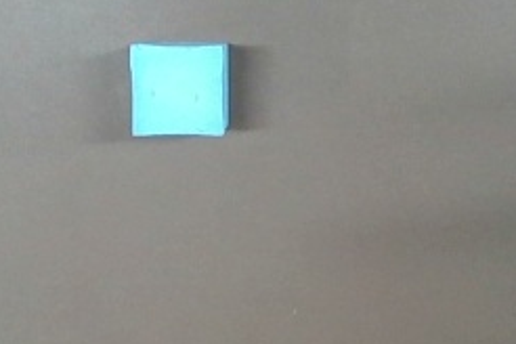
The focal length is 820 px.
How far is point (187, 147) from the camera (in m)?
0.59
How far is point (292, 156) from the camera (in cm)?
59.4
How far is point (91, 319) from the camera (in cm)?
62.8
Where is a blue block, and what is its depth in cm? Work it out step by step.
Location: (177, 80)
Endpoints: (133, 90), (227, 90)
Apparent size = 227 - 133 = 94 px
Physical size: about 6.1 cm
Distance from the camera = focal length * physical size / apparent size = 820 * 6.1 / 94 = 53.2 cm
